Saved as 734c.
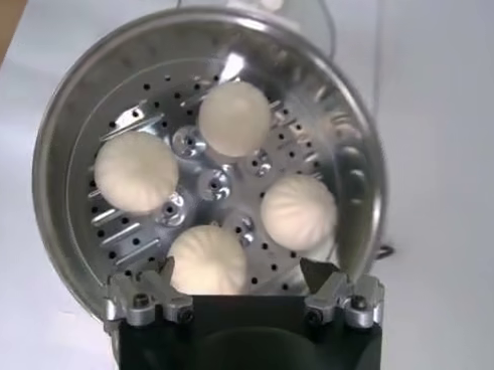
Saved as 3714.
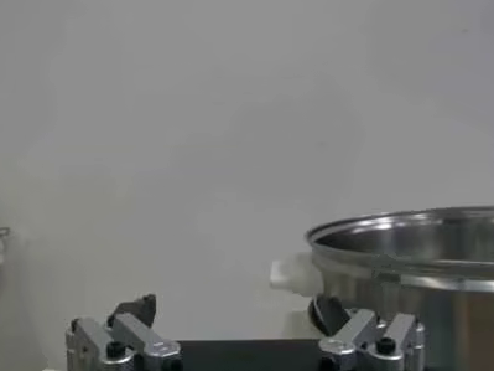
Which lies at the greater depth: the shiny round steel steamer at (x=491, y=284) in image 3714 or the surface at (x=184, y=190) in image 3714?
surface at (x=184, y=190) in image 3714

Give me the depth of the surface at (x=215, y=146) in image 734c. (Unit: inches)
13.1

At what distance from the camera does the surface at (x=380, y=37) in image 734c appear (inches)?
25.0

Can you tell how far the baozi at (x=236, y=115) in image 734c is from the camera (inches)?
12.4

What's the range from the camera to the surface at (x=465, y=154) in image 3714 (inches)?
24.3

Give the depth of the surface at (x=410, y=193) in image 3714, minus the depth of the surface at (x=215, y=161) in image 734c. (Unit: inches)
10.8

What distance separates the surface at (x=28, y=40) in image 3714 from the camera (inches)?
24.0

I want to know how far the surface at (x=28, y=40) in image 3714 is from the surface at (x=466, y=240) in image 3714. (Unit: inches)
26.1

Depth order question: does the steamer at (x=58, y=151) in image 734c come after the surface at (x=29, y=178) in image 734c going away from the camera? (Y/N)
N

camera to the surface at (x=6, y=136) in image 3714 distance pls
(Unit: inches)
24.2

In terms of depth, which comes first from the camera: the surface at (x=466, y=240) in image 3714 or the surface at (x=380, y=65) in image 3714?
surface at (x=466, y=240) in image 3714

